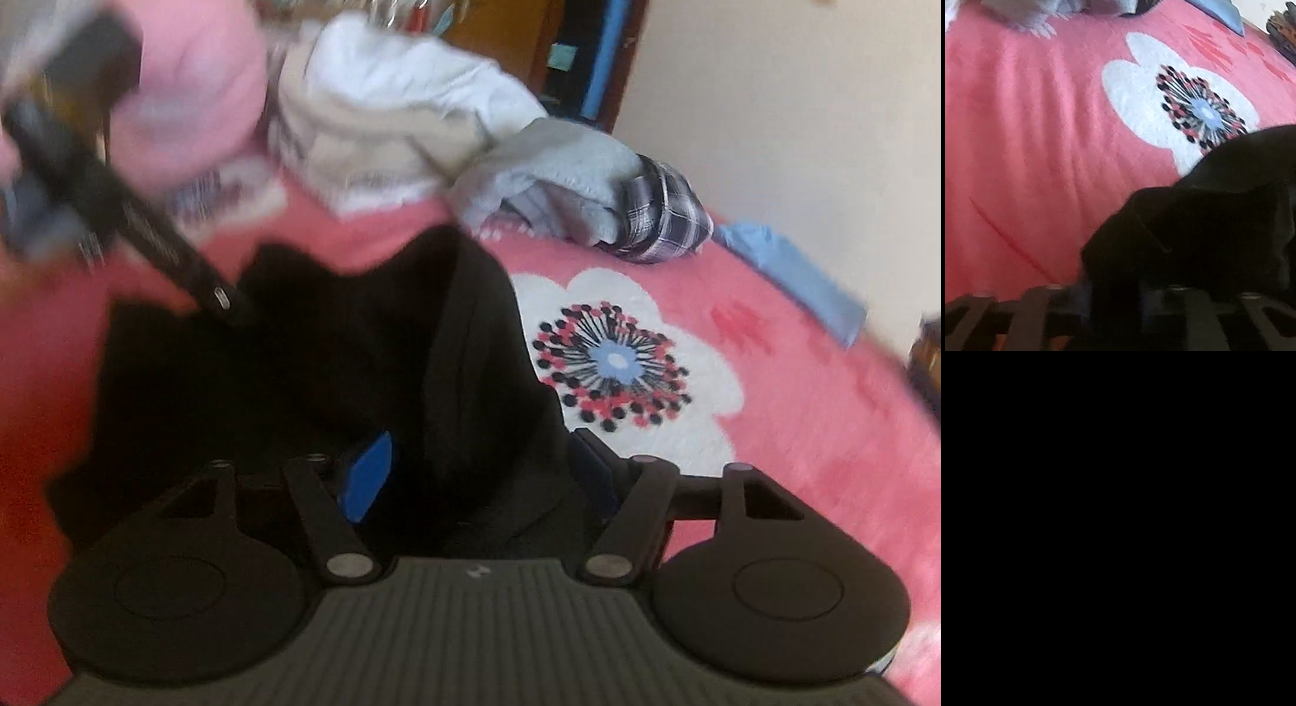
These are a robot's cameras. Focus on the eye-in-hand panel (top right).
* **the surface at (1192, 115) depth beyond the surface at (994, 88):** 10.0 cm
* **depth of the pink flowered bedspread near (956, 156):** 19.7 cm
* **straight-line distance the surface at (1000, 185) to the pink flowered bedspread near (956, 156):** 3.5 cm
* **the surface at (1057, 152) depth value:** 23.3 cm
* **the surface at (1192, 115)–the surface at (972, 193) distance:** 24.0 cm
